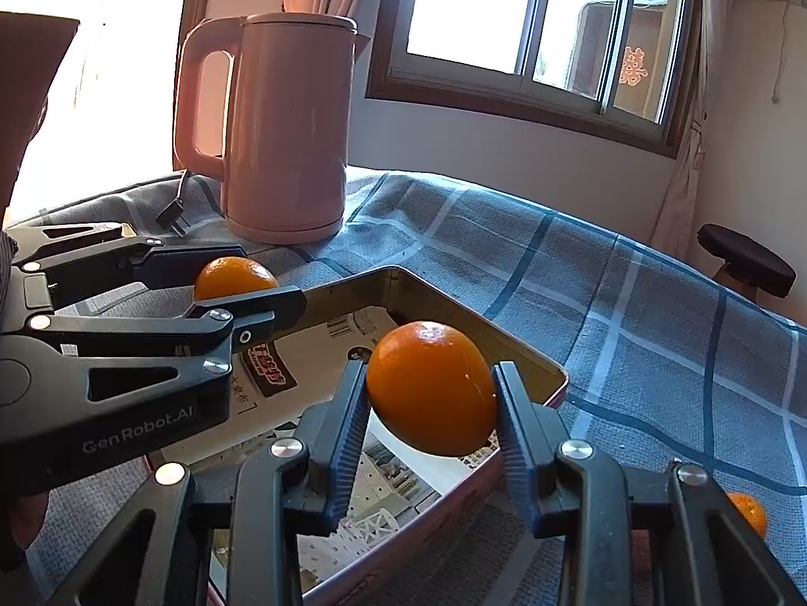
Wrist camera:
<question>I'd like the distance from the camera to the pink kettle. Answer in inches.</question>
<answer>~14 in</answer>
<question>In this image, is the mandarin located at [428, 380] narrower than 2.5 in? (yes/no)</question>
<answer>Yes</answer>
